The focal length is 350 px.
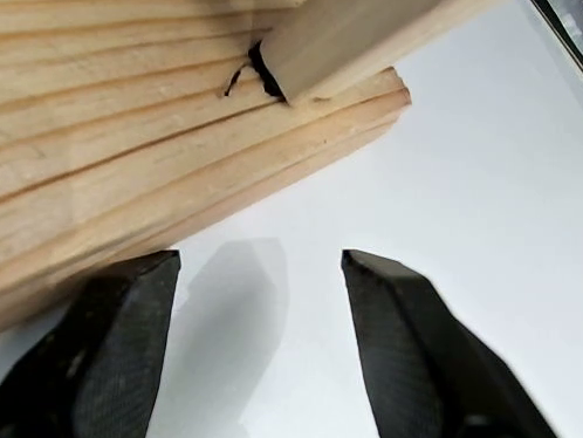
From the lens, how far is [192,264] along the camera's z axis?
10.1cm

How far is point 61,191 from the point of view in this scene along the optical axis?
70 mm

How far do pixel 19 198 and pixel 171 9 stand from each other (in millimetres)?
70

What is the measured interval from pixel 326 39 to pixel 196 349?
9.0 cm

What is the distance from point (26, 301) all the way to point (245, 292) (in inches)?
2.15

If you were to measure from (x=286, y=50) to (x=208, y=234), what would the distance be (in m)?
0.06

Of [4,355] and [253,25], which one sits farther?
[253,25]

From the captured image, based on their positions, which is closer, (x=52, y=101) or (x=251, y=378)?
(x=52, y=101)

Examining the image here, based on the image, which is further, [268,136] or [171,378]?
[268,136]

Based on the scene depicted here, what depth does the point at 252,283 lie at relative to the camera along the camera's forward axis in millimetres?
108

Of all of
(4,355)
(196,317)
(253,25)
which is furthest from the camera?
(253,25)

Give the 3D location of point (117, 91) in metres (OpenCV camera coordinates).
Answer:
(-0.042, -0.030, 0.085)

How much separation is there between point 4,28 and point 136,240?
5.4 centimetres

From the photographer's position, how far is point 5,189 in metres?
0.07

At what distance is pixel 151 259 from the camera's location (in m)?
0.09

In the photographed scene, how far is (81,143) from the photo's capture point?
76 mm

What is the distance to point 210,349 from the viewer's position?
9.3 cm

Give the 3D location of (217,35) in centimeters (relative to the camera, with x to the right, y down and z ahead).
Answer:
(-2.2, -5.5, 10.9)

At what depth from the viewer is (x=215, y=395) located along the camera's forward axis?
8.9 centimetres

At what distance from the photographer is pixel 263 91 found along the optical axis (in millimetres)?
111

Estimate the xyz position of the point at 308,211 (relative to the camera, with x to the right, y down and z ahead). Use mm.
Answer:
(6, -3, 130)

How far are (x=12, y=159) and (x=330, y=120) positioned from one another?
0.300 feet

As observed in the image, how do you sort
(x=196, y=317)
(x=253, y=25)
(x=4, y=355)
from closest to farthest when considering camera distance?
(x=4, y=355)
(x=196, y=317)
(x=253, y=25)
